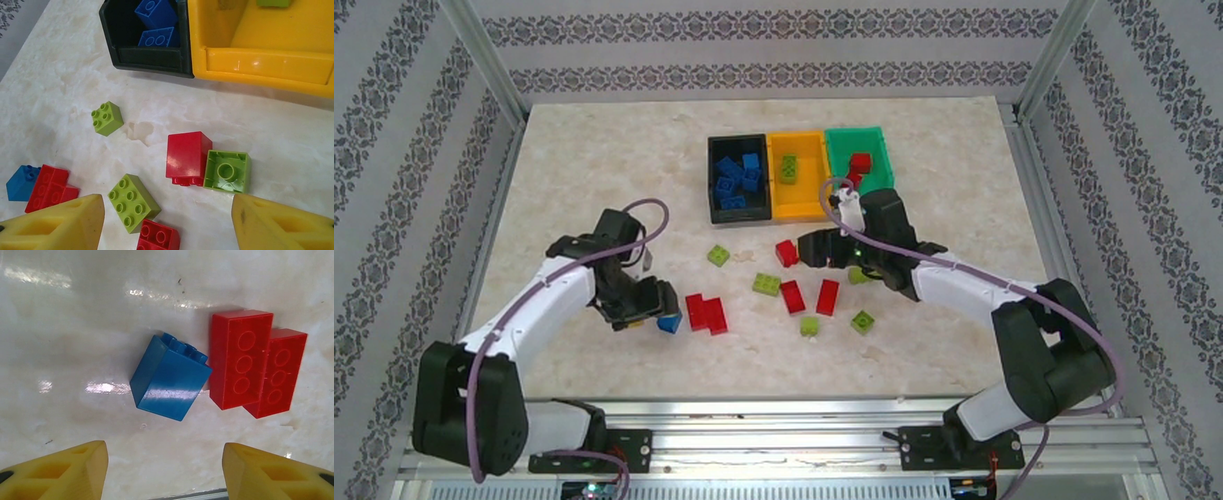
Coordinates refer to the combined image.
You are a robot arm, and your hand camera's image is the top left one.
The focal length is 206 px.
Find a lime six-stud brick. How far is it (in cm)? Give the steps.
Pixel: (133, 202)
Endpoints: (117, 183), (143, 218)
Span in the image = sqrt((143 - 117)^2 + (218 - 183)^2) = 44 px
Physical span: about 4.4 cm
Distance from the camera = focal length * physical span / span in the image = 206 * 4.4 / 44 = 20.6 cm
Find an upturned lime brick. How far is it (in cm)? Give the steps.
Pixel: (227, 170)
Endpoints: (225, 191), (230, 152)
Span in the image = sqrt((230 - 225)^2 + (191 - 152)^2) = 39 px
Physical span: about 3.3 cm
Distance from the camera = focal length * physical span / span in the image = 206 * 3.3 / 39 = 17.4 cm
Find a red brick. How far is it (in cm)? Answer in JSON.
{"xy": [188, 156], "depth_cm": 17.1}
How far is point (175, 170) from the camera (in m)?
0.172
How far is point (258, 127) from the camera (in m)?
0.182
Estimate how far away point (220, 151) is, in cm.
16.6
